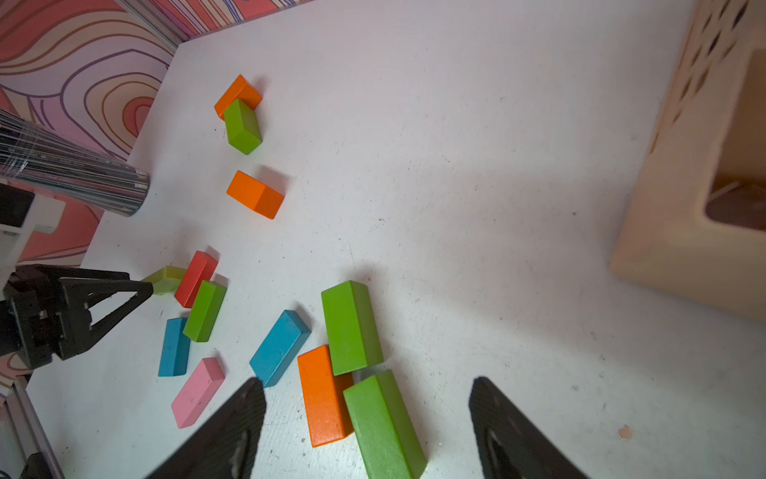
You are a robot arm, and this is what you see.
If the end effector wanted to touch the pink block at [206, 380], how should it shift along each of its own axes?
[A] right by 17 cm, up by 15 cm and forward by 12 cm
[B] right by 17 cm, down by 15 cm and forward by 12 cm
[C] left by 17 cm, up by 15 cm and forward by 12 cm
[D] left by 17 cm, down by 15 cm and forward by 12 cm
[D]
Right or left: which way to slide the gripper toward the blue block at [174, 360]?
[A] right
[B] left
[B]
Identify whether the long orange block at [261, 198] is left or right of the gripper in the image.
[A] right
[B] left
[B]
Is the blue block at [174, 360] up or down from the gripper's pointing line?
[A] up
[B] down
[B]
